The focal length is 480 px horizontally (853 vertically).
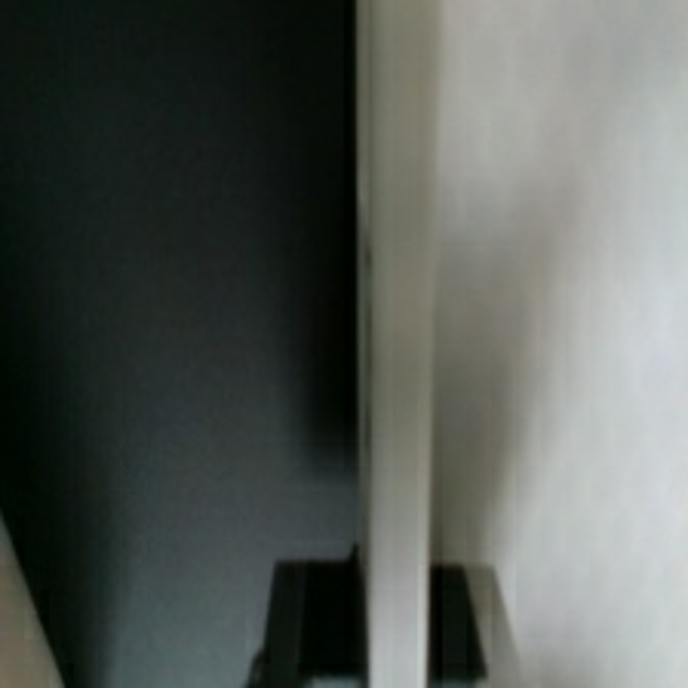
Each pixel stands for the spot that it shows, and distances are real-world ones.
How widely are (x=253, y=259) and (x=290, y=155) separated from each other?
14mm

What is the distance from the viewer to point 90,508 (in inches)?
4.12

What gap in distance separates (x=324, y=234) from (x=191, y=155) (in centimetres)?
2.6

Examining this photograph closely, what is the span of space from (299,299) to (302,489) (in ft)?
0.080

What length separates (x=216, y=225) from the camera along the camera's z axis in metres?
0.094

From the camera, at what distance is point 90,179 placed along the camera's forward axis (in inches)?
3.60

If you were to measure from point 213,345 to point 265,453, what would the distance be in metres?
0.017

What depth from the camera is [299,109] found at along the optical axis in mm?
90

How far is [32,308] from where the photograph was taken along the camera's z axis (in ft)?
0.315

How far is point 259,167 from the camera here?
92mm

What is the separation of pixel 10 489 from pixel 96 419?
0.022 m

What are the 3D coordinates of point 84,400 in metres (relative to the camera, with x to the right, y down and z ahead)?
(-0.054, 0.007, 0.100)

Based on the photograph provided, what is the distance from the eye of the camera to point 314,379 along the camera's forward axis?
3.96 inches

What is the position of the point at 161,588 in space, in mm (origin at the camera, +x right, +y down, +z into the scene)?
(-42, 31, 109)

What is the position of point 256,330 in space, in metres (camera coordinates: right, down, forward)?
(-0.019, -0.001, 0.098)

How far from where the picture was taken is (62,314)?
0.096 meters

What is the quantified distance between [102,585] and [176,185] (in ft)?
0.179

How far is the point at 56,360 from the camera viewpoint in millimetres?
98
